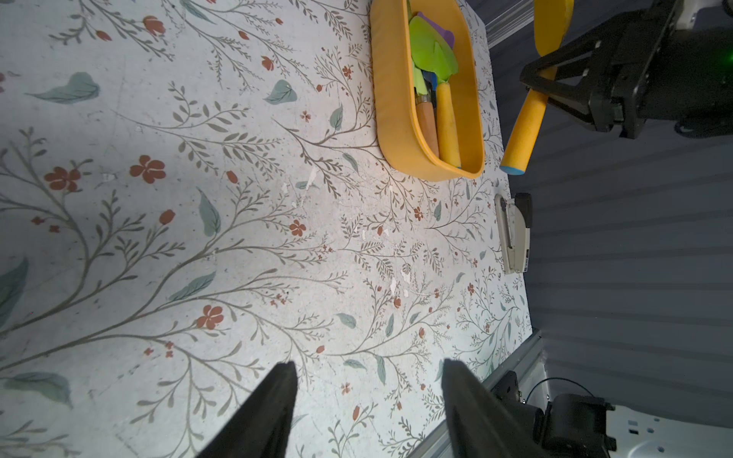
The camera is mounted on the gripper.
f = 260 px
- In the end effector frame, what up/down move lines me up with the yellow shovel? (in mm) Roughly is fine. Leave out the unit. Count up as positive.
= 55
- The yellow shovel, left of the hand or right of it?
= right
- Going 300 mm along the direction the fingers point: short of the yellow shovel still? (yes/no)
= No
